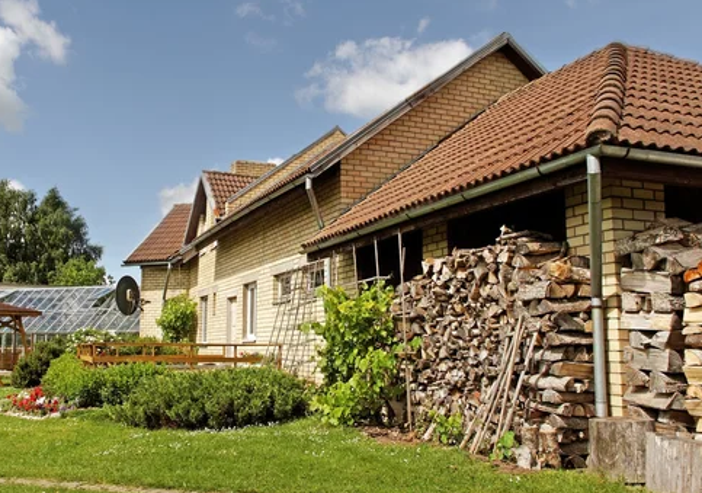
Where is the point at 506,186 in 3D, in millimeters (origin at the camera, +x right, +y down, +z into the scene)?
(1682, -645, 7510)

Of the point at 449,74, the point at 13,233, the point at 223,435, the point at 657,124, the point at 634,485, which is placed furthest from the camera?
the point at 13,233

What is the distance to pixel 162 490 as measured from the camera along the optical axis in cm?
674

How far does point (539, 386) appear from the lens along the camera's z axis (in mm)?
6752

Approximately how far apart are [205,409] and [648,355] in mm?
6867

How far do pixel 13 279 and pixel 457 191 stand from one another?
167 feet

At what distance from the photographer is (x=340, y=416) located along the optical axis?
9872mm

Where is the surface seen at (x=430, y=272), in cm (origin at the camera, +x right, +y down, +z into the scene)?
(108, 35, 934)

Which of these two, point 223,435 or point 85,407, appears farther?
point 85,407

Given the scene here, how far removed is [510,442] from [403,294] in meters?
3.09

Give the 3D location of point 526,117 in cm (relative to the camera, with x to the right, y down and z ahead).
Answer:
(258, -190, 1020)

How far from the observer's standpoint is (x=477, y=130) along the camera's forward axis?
475 inches

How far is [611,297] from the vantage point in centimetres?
655

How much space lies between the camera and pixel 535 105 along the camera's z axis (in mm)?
10647

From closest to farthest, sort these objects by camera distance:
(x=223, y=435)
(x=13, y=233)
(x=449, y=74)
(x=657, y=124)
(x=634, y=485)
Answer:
(x=634, y=485) → (x=657, y=124) → (x=223, y=435) → (x=449, y=74) → (x=13, y=233)

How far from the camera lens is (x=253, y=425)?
429 inches

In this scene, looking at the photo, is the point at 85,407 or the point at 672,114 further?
the point at 85,407

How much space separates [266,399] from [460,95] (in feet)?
24.0

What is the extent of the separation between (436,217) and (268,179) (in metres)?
11.6

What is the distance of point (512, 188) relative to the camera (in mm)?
7488

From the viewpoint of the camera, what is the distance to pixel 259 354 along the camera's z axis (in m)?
15.3

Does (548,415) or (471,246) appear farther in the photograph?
(471,246)

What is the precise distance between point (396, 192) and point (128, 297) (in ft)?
57.2
